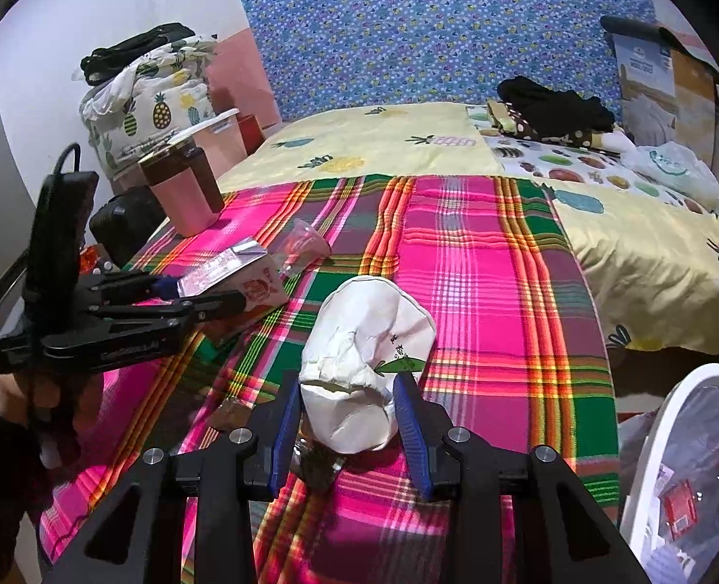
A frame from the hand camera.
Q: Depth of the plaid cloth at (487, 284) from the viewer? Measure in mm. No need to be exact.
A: In camera coordinates, the plaid cloth at (487, 284) has a depth of 209 mm.
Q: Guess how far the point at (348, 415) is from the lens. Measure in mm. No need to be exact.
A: In camera coordinates, the point at (348, 415) has a depth of 110 mm.
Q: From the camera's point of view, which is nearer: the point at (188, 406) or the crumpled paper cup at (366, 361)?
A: Of the point at (188, 406) and the crumpled paper cup at (366, 361), nearest the camera position is the crumpled paper cup at (366, 361).
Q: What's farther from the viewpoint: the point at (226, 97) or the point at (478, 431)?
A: Of the point at (226, 97) and the point at (478, 431), the more distant from the viewpoint is the point at (226, 97).
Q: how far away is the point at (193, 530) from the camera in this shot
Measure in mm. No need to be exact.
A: From the viewpoint of this photo, the point at (193, 530) is 107 mm away.
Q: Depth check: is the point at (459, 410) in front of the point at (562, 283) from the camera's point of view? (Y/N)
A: Y
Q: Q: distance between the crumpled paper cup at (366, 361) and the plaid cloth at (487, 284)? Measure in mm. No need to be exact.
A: The actual distance between the crumpled paper cup at (366, 361) and the plaid cloth at (487, 284) is close to 133 mm.
